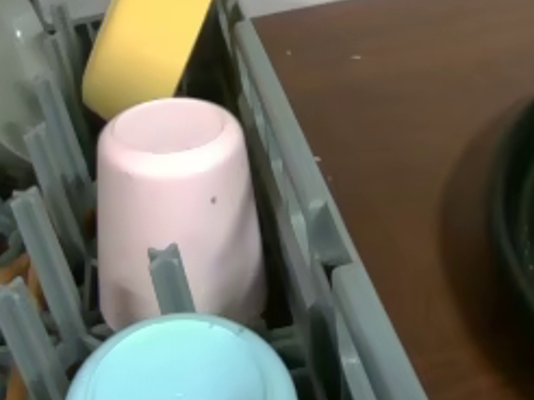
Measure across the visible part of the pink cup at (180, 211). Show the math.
Actual span ≈ 6.1 cm
Edge pixels: (99, 217), (255, 206)
Span in the image = √((255 - 99)² + (217 - 206)²) = 156 px
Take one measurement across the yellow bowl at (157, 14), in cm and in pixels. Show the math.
Actual span ≈ 5.0 cm
Edge pixels: (104, 17), (191, 51)
Span in the image = √((191 - 104)² + (51 - 17)²) = 93 px
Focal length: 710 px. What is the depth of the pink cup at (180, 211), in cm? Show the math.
Depth = focal length · actual span / span in the image = 710 · 6.1 / 156 = 27.8 cm
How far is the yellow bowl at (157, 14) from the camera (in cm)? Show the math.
Depth = focal length · actual span / span in the image = 710 · 5.0 / 93 = 38.2 cm
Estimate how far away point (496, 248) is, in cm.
31.5
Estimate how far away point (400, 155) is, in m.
0.414
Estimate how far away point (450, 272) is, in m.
0.330
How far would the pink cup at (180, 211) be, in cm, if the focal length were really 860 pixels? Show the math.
Depth = focal length · actual span / span in the image = 860 · 6.1 / 156 = 33.6 cm
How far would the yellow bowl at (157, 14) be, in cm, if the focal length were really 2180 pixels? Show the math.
Depth = focal length · actual span / span in the image = 2180 · 5.0 / 93 = 117.2 cm
